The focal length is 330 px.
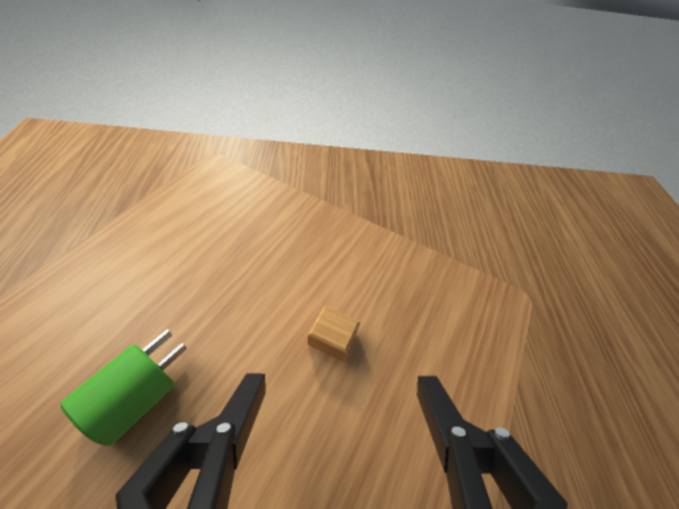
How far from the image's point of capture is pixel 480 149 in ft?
5.75

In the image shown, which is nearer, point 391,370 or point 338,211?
point 391,370

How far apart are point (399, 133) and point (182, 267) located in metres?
1.73

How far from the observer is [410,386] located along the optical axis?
7.90 inches

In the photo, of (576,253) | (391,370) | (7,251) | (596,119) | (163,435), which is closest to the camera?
(163,435)

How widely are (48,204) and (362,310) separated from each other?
0.854 feet

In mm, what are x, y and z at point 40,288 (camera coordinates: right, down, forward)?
(-196, 22, 217)

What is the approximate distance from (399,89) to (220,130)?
115.1cm

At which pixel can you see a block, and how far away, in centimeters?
(333, 333), 19.8 centimeters

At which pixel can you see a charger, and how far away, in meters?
(121, 393), 0.157 meters

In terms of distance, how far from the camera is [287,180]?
0.31m

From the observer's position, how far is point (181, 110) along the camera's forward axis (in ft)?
5.60

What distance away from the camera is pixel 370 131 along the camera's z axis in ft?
5.75

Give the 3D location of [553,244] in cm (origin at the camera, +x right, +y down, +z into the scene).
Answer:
(18.6, -0.9, 28.8)

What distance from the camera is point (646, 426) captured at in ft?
0.66

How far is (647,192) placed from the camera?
349 millimetres

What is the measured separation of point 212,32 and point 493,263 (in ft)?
9.25

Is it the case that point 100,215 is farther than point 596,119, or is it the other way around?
point 596,119

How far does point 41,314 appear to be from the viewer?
20.6 cm
